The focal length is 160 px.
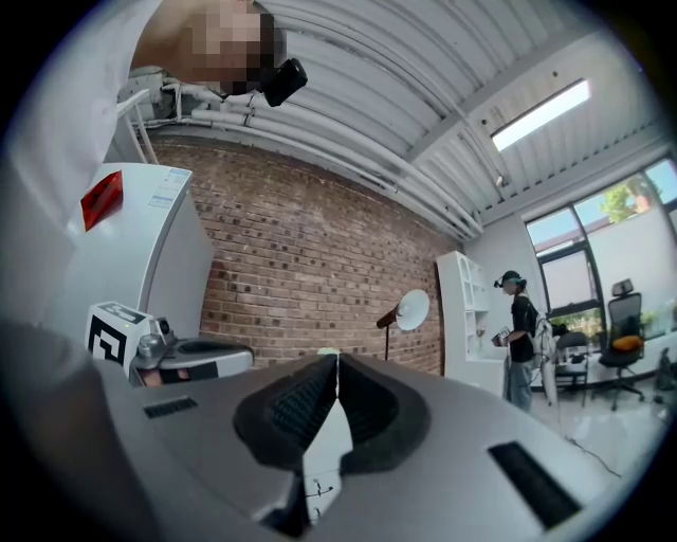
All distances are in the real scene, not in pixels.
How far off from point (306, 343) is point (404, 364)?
91.4 centimetres

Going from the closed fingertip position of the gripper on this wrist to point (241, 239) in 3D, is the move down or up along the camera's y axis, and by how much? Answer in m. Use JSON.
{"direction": "up", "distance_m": 0.252}

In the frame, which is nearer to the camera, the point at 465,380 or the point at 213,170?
the point at 213,170

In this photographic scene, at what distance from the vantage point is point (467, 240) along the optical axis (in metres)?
2.466

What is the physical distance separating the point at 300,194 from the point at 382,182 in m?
0.857

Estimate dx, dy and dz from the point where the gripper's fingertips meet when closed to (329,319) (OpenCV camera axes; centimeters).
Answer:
(-5.7, 25.9, 92.7)

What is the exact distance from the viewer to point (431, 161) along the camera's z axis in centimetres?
153.3

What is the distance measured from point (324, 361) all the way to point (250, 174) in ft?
4.553

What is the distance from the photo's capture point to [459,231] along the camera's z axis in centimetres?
223.1

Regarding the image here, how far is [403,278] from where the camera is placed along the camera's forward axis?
1471 mm

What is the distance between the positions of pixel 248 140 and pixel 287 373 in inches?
68.78

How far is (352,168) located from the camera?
4.348ft

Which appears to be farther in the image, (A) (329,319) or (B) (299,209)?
(B) (299,209)

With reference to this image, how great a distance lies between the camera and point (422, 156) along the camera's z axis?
130.5 cm

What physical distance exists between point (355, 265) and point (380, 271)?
250 mm

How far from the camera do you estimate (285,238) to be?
1025mm

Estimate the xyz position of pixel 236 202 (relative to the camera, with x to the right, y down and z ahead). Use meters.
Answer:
(-0.692, -0.467, 0.922)

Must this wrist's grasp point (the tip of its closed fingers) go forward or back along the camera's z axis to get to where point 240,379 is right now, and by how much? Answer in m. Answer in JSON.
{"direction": "back", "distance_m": 0.043}

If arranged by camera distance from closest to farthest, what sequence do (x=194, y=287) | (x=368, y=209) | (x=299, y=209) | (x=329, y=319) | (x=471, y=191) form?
(x=194, y=287)
(x=329, y=319)
(x=299, y=209)
(x=368, y=209)
(x=471, y=191)

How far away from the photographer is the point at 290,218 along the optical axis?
1079 millimetres

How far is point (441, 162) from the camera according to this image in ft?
4.984

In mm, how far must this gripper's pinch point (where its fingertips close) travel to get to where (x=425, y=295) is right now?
540

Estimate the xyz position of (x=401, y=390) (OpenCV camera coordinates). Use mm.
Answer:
(29, 54, 61)

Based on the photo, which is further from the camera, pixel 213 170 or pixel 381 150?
pixel 381 150

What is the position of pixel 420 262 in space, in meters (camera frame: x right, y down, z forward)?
(0.910, -0.112, 1.679)

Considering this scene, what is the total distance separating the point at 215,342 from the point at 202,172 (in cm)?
135.6

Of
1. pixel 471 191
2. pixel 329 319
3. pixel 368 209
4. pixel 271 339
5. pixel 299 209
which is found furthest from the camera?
pixel 471 191
